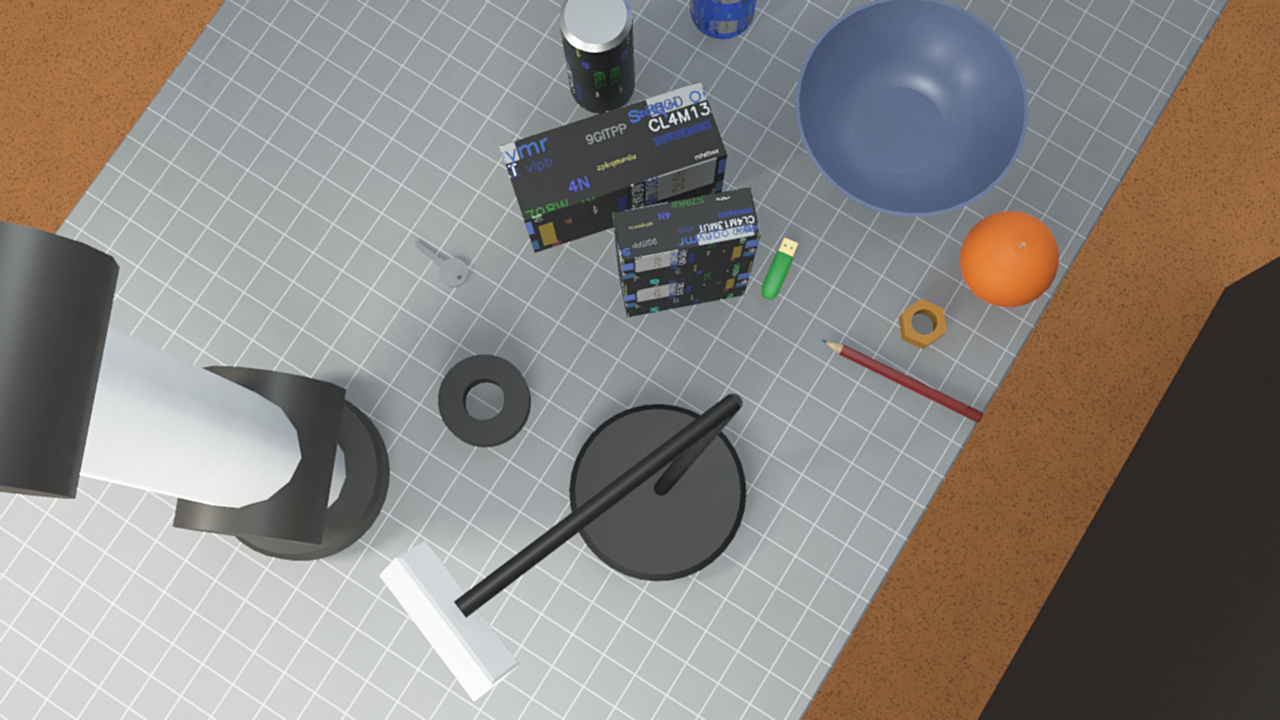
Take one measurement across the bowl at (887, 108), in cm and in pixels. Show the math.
Real size ~ 17.7 cm
Edge pixels: (796, 108), (1028, 108)
Apparent size = 1028 - 796 = 232 px
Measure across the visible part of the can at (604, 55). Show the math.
Real size ~ 5.0 cm
Edge pixels: (565, 57), (633, 55)
Apparent size = sqrt((633 - 565)**2 + (57 - 55)**2) = 68 px
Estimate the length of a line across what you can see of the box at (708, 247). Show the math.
Real size ~ 9.6 cm
Edge pixels: (618, 265), (759, 238)
Apparent size = sqrt((759 - 618)**2 + (265 - 238)**2) = 144 px
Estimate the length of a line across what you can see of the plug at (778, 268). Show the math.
Real size ~ 5.0 cm
Edge pixels: (766, 298), (790, 241)
Apparent size = sqrt((790 - 766)**2 + (298 - 241)**2) = 62 px
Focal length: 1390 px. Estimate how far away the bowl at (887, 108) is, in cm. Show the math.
Distance from the camera = focal length * real size / apparent size = 1390 * 17.7 / 232 = 106.0 cm
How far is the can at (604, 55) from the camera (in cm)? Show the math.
Distance from the camera = focal length * real size / apparent size = 1390 * 5.0 / 68 = 102.2 cm
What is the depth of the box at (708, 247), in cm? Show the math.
Distance from the camera = focal length * real size / apparent size = 1390 * 9.6 / 144 = 92.7 cm
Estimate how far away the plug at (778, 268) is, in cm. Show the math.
Distance from the camera = focal length * real size / apparent size = 1390 * 5.0 / 62 = 112.1 cm
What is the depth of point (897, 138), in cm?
111.8
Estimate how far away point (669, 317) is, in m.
1.10
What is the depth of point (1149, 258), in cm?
204.0
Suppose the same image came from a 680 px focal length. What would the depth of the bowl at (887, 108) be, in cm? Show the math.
Distance from the camera = focal length * real size / apparent size = 680 * 17.7 / 232 = 51.9 cm
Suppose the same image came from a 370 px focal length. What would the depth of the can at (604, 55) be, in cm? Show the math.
Distance from the camera = focal length * real size / apparent size = 370 * 5.0 / 68 = 27.2 cm
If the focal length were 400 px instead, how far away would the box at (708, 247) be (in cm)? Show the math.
Distance from the camera = focal length * real size / apparent size = 400 * 9.6 / 144 = 26.7 cm
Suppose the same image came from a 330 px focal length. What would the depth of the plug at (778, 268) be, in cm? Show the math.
Distance from the camera = focal length * real size / apparent size = 330 * 5.0 / 62 = 26.6 cm
